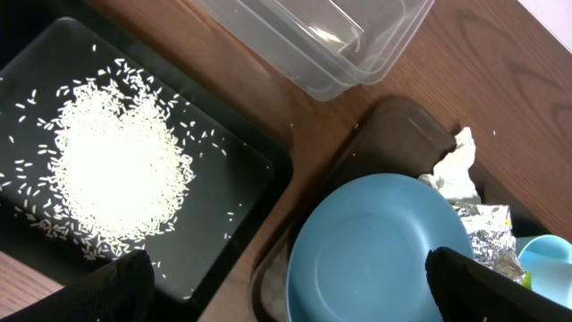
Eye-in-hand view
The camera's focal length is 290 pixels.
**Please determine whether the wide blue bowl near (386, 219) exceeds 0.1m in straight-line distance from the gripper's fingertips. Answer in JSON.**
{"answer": true}

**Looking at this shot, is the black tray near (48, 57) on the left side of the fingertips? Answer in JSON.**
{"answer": true}

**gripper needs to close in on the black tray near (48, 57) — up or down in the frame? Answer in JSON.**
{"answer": "up"}

